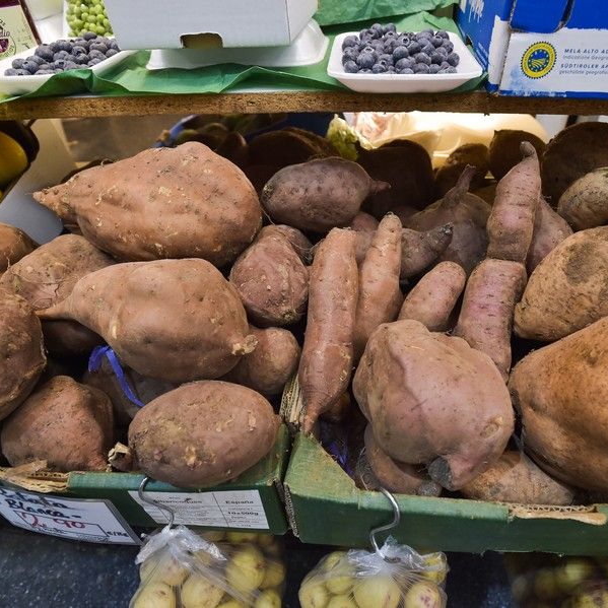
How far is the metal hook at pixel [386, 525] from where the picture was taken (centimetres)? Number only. 41.6
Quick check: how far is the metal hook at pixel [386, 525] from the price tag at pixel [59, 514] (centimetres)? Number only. 26.8
